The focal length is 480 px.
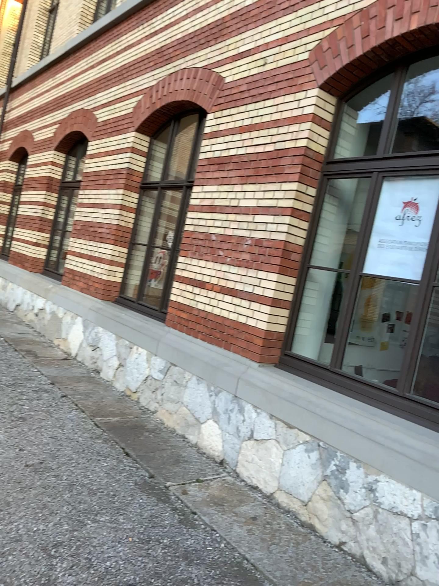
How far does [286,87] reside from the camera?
4.26 metres

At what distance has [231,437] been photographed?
13.3ft

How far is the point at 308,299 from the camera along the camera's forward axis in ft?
14.7

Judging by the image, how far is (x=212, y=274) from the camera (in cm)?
469

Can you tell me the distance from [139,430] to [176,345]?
89cm

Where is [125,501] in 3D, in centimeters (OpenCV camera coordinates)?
(-61, 141, 319)

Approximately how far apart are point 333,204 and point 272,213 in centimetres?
59

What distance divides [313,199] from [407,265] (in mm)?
1008

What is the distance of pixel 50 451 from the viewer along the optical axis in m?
3.74

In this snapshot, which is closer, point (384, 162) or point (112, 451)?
point (384, 162)

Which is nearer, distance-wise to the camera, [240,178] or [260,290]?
[260,290]

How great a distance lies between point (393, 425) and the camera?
9.94ft

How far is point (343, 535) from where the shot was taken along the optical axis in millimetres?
3088

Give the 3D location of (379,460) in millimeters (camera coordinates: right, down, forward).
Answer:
(987, 1063, 2971)

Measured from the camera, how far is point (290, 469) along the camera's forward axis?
3.48m

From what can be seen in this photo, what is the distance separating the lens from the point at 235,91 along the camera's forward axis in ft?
15.8

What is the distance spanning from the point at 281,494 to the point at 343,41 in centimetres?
351

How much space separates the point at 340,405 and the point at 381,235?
131 centimetres

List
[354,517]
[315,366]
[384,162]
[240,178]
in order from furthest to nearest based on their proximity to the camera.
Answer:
[240,178] > [315,366] > [384,162] > [354,517]

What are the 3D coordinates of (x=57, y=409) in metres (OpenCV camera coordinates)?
(-1.55, 1.18, 4.64)

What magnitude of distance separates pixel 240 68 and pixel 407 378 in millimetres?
3339

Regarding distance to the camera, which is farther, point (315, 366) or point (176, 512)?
point (315, 366)

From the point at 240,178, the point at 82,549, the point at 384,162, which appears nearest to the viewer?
the point at 82,549
